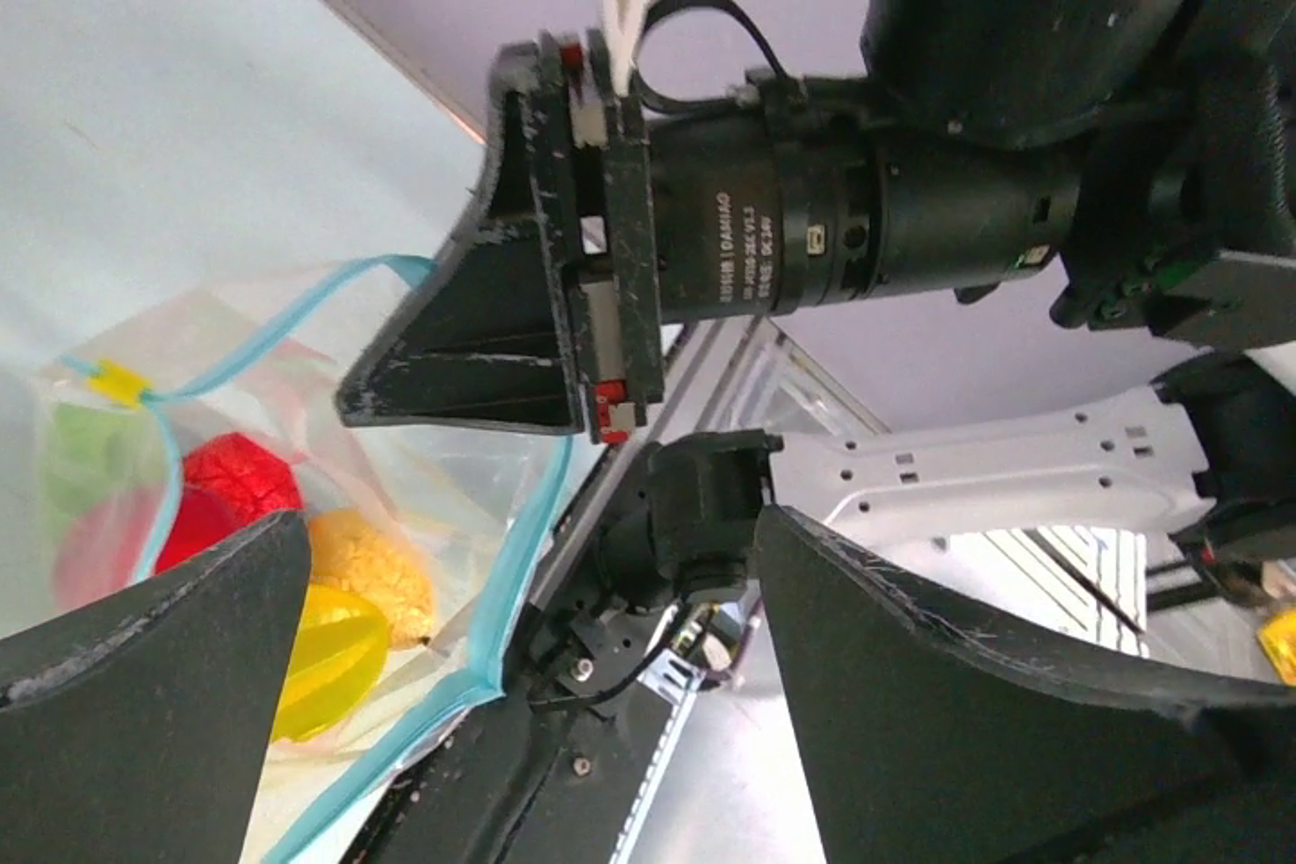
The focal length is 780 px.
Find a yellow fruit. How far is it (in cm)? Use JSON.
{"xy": [339, 652], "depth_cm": 30.5}
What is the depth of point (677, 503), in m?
0.417
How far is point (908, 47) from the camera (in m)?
0.166
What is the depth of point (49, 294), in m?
0.426
